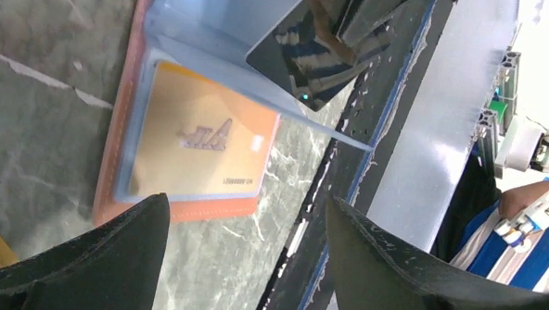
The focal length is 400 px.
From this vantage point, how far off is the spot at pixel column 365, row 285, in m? 0.092
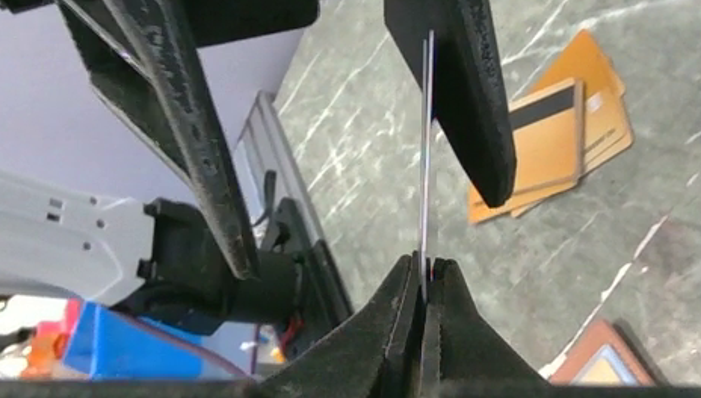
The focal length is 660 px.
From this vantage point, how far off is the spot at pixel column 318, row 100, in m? 0.650
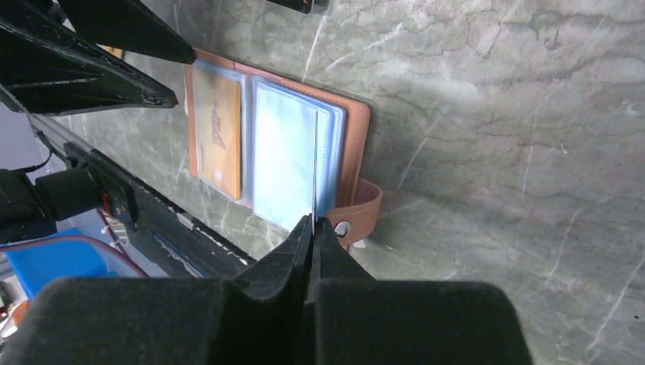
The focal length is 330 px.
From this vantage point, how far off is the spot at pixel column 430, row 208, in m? 0.163
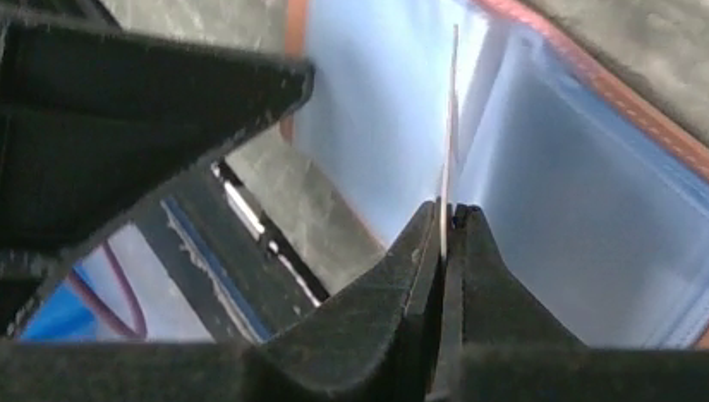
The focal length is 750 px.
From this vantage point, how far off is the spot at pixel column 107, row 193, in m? 0.214
